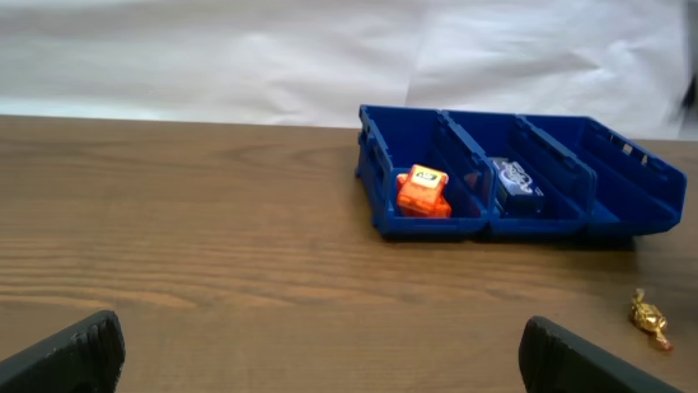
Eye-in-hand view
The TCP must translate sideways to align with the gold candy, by twenty-five centimetres to the right.
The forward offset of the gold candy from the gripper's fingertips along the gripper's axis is nineteen centimetres.
